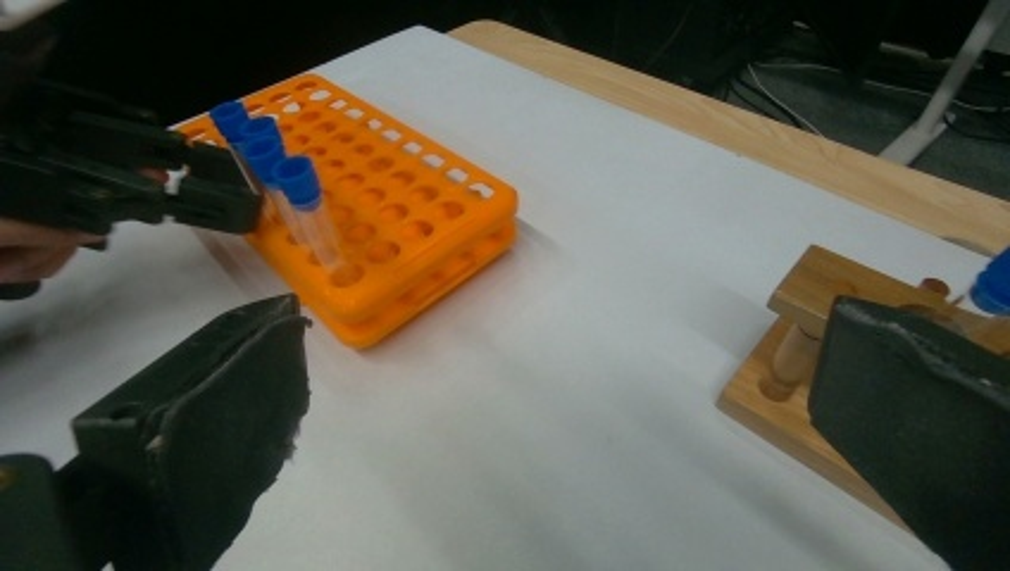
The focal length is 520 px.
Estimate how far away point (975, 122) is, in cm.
144.0
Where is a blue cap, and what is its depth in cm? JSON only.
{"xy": [296, 179], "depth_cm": 20.2}
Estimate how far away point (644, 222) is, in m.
0.342
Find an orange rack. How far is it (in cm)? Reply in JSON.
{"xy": [418, 208], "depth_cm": 29.0}
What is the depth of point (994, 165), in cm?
131.6
